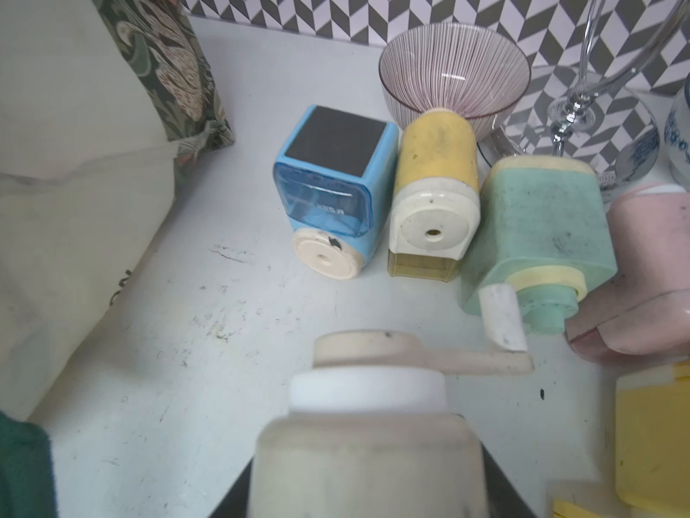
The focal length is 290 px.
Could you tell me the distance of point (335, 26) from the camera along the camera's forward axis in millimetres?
369

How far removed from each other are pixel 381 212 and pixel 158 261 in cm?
18.0

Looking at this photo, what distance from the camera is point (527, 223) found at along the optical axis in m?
0.143

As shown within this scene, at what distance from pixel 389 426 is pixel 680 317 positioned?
0.153 metres

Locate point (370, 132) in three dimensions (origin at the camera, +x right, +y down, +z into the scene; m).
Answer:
(0.014, -0.065, 0.162)

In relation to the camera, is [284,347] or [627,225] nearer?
[627,225]

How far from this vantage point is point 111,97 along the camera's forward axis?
0.165m

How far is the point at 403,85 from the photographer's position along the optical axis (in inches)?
10.06

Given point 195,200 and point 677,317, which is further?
point 195,200

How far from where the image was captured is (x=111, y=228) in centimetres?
17.5

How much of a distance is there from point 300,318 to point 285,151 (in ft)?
0.349

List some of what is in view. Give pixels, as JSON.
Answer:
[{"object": "beige plastic pencil sharpener", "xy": [365, 448]}]

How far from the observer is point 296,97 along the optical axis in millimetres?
324

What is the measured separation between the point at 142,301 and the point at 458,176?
228mm

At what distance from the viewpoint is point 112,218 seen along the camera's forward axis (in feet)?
0.570

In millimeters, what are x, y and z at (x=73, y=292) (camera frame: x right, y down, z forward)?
(-152, 17, 158)

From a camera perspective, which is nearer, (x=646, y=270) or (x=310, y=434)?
(x=310, y=434)

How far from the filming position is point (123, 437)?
0.172 metres
